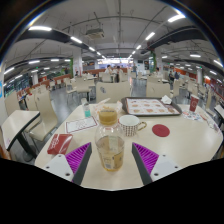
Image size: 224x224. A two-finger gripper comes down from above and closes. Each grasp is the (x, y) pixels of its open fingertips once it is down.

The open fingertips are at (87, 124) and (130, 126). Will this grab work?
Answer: Yes

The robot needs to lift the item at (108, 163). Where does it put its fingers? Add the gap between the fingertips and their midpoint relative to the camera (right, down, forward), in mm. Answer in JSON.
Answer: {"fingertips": [[91, 123], [127, 128]], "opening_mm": 69, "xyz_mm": [-8, 26, 156]}

